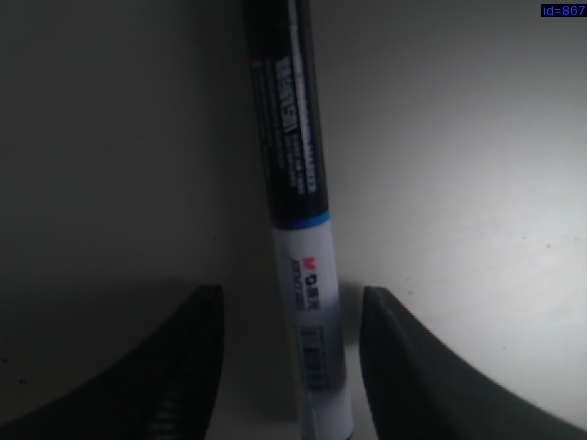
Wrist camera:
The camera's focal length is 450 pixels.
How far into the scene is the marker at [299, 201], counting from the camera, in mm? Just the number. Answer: 99
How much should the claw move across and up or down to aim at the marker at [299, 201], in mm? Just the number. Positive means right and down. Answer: +0, -37
